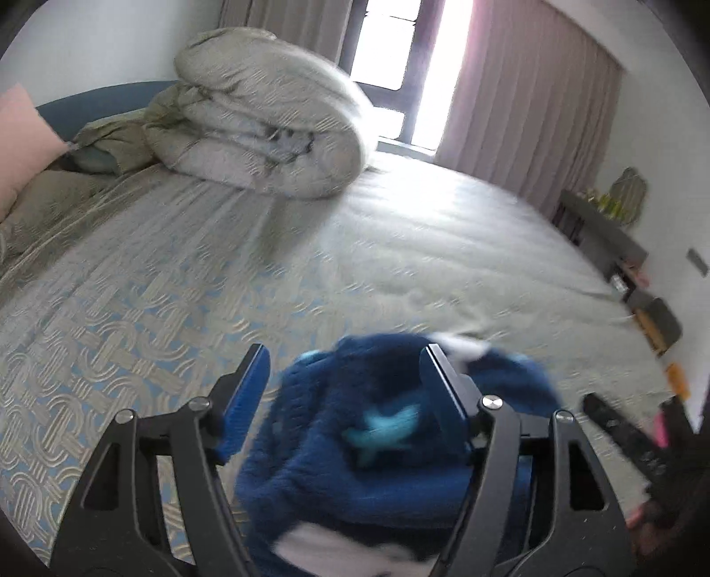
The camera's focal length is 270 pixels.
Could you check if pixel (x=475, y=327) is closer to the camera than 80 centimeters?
yes
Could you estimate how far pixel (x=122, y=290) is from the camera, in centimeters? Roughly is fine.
27 centimeters
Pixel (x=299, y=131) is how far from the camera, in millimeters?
533 millimeters
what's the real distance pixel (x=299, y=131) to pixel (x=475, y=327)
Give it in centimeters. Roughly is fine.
52 centimeters
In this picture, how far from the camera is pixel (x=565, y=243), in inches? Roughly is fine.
30 inches
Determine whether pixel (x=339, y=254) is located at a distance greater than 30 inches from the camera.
no
